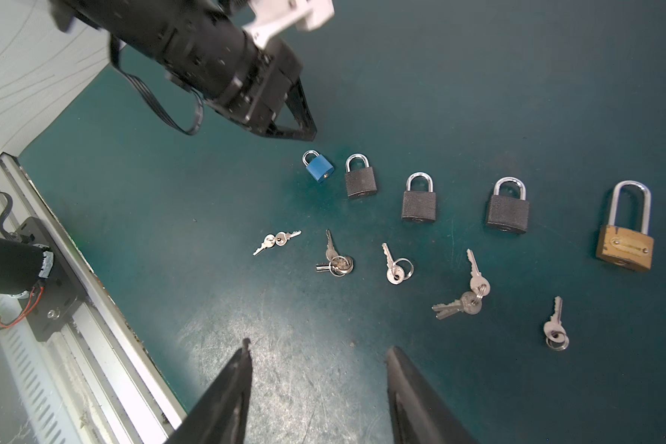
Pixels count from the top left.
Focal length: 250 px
[request] find the forward offset of the keyhole at <322, 177> from the fingertips along the tool axis
a: 0.22 meters
b: 0.12 meters
c: 0.43 meters
d: 0.06 meters
[reply] a
